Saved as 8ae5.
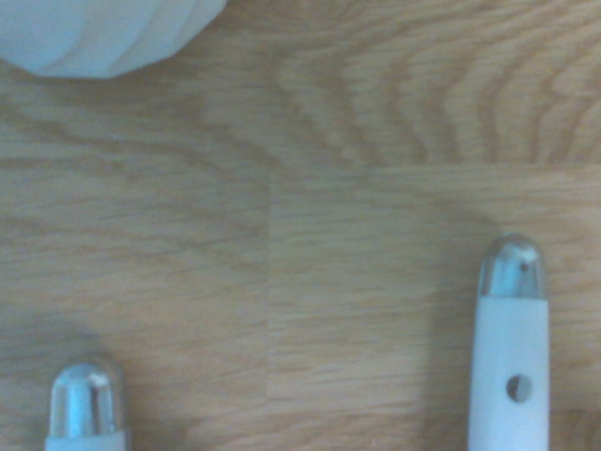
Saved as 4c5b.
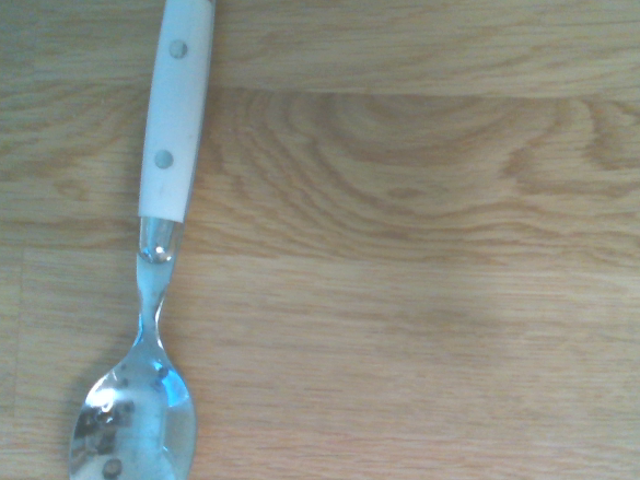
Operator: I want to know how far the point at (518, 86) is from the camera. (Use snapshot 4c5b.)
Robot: 20.2 centimeters or so.
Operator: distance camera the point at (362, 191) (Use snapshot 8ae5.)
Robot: Looks like 16.1 centimeters.
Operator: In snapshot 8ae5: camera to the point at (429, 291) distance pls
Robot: 15.9 centimeters, roughly.
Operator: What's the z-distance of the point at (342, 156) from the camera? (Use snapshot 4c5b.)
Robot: The depth is 20.3 centimeters.
